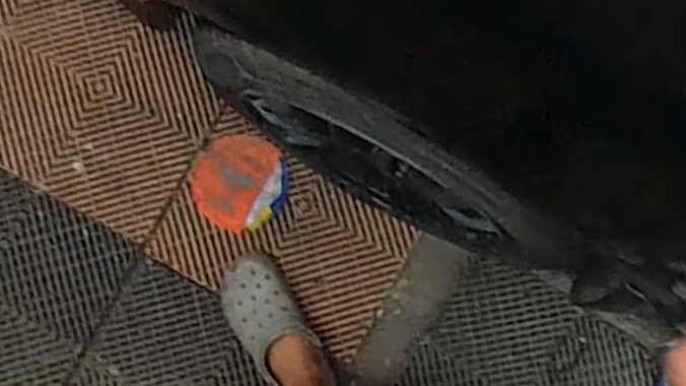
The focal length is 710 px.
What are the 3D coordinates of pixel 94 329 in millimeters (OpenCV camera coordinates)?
(-421, 232, 1203)

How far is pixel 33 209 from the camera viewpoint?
3.981ft

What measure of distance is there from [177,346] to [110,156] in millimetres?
345

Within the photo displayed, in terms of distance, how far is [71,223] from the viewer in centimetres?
120.6

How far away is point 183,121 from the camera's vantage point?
1234 mm

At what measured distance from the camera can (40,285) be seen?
3.940 ft

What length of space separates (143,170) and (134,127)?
3.00 inches

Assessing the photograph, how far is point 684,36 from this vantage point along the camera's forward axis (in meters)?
0.571

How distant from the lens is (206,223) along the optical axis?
1.221 m

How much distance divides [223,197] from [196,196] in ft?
0.161

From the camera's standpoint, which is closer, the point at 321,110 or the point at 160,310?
the point at 321,110

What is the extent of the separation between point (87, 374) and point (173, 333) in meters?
0.159

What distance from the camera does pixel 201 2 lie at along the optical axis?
640mm

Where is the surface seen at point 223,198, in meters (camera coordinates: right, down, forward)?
(-0.205, 0.010, 1.221)

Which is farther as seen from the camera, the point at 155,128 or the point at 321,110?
the point at 155,128

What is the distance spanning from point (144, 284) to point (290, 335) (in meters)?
0.275

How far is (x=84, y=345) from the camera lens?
1.203 meters

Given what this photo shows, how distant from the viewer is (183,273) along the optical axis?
1211mm

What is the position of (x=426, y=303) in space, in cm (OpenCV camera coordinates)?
(14.7, 19.3, 124.4)

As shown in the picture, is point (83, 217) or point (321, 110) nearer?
point (321, 110)

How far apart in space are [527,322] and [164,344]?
629mm
